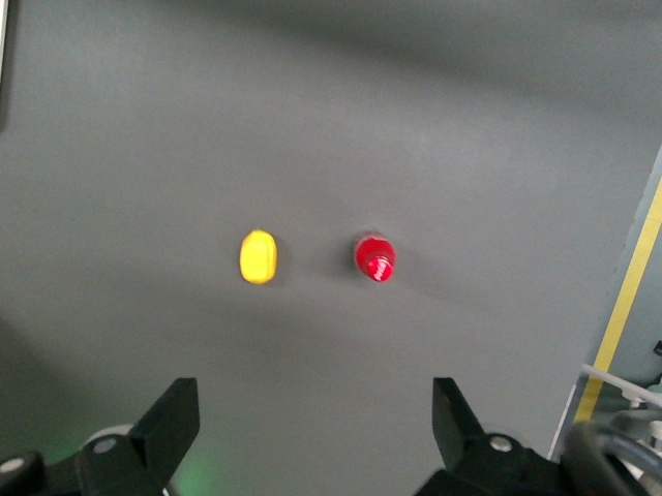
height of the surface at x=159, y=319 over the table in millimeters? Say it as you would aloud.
Zero millimetres.
